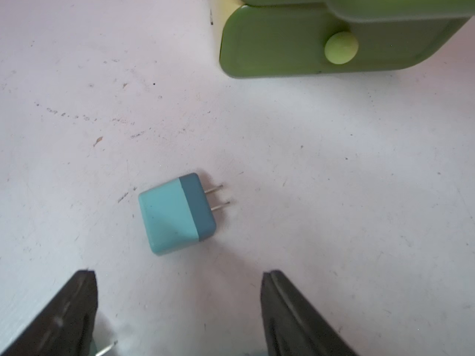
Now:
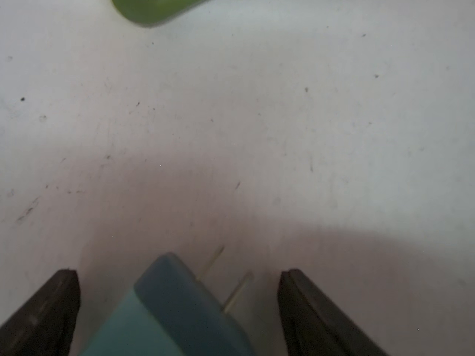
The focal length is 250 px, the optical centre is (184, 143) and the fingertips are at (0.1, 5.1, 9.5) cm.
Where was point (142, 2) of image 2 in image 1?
[234, 63]
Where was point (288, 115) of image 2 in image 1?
[284, 154]
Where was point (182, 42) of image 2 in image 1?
[246, 93]
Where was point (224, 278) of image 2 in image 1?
[216, 200]
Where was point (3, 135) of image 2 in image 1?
[139, 96]
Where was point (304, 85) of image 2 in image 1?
[302, 143]
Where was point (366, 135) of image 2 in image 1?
[323, 184]
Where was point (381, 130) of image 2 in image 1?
[333, 185]
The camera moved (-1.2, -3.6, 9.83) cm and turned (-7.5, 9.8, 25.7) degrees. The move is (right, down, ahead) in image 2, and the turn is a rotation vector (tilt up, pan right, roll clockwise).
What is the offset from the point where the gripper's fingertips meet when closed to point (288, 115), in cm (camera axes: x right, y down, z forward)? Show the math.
In image 1: (284, 154)
Lens distortion: small
Without the rotation = (284, 154) rotated by (7.5, -9.8, -25.7) degrees = (227, 89)
Shift in x = 227 - 288 = -61 px
Pixels from centre = 227 - 184 = 43 px
Depth = (focal length * move right - pixels from centre * move ahead) / shift = (250 * (-1.2) - 43 * 9.83) / (-61) = (-300 - 422.69) / (-61) = -722.69 / (-61) = 11.8 cm
Right of the camera = (x - centre x) * depth / focal length = (288 - 184) * 11.8 / 250 = 4.9 cm
Down from the camera = (y - centre y) * depth / focal length = (115 - 143) * 11.8 / 250 = -1.3 cm
Offset = (right, down, depth) - fingertips = (4.9, -1.3, 11.8) - (0.1, 5.1, 9.5) = (4.8, -6.4, 2.3) cm
Between the fingers? no
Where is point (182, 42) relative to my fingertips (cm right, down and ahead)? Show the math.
In image 1: (246, 93)
Lens distortion: small, but non-square pixels can throw off triangulation
Depth by eye: about 13.8 cm
Right of the camera: about -0.1 cm
Down from the camera: about -5.1 cm
Offset = (right, down, depth) - fingertips = (-0.1, -5.1, 13.8) - (0.1, 5.1, 9.5) = (-0.2, -10.2, 4.3) cm
Between the fingers? no
